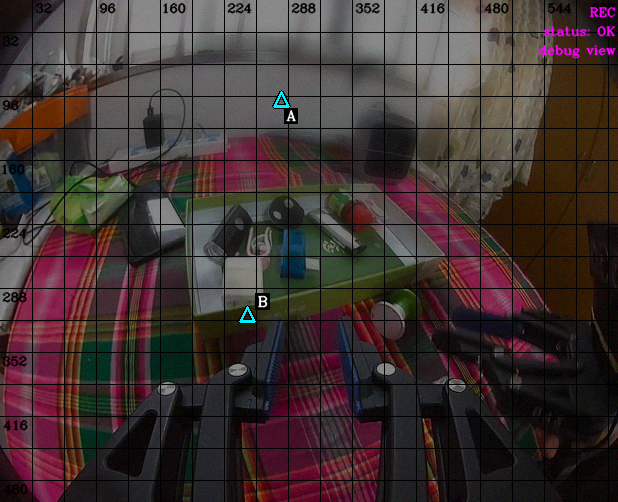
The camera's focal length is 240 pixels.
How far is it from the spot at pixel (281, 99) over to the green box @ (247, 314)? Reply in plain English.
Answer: The spot at pixel (281, 99) and the green box @ (247, 314) are 0.526 meters apart.
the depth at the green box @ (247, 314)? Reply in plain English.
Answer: From the viewpoint of this photo, the green box @ (247, 314) is 0.151 meters away.
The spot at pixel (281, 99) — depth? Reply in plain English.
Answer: The spot at pixel (281, 99) appears at a camera distance of 0.467 meters.
